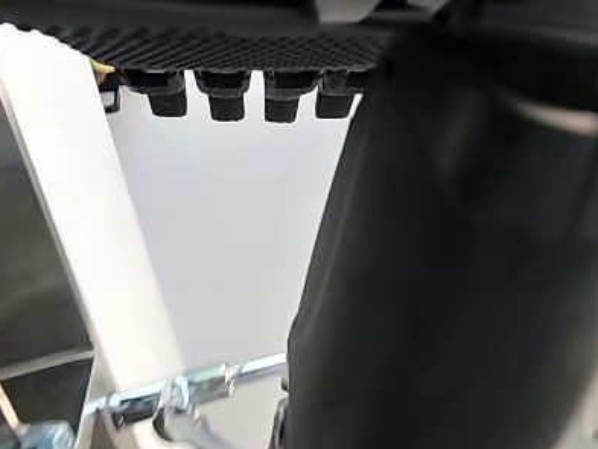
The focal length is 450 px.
(1) Check if the surface at (338,445) is closer to camera than the surface at (178,379). Return a boolean.
Solution: true
(2) Check if the surface at (37,286) is closer to camera than the surface at (417,210). Return a boolean.
Solution: false
(3) Check if the surface at (244,367) is closer to camera than the surface at (545,414). Return a boolean.
Solution: false
(4) At what distance from the camera does the surface at (54,26) appear, in centimetres?
Solution: 5.4 cm
(5) If you stretched a string from the surface at (244,367) straight to the surface at (37,286), how long would it be, in centimetres?
Solution: 23.8 cm
(6) If you measured straight from the surface at (545,414) to the surface at (54,26) with a ruler, what would you get, in centimetres?
Solution: 7.4 cm
(7) How far is the surface at (338,445) located from the surface at (178,379), in centimetres?
Solution: 48.3 cm
